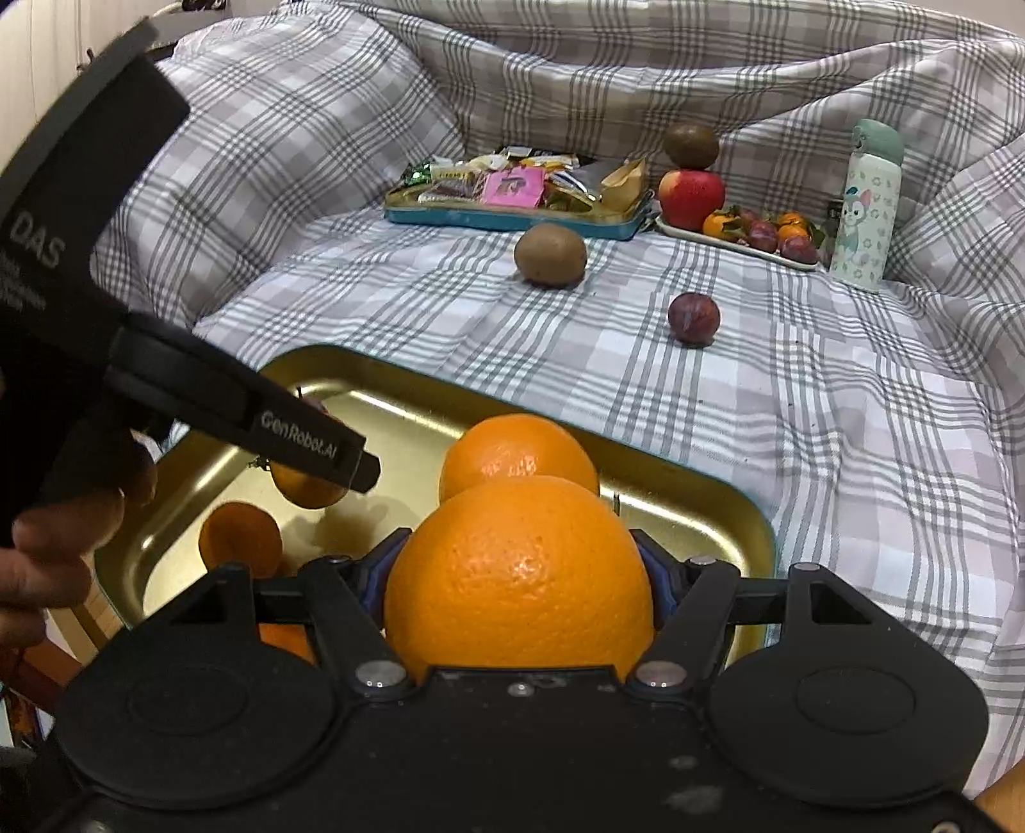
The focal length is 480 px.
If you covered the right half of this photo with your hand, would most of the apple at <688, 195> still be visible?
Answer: no
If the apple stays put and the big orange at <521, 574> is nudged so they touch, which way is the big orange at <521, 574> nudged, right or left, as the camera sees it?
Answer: right
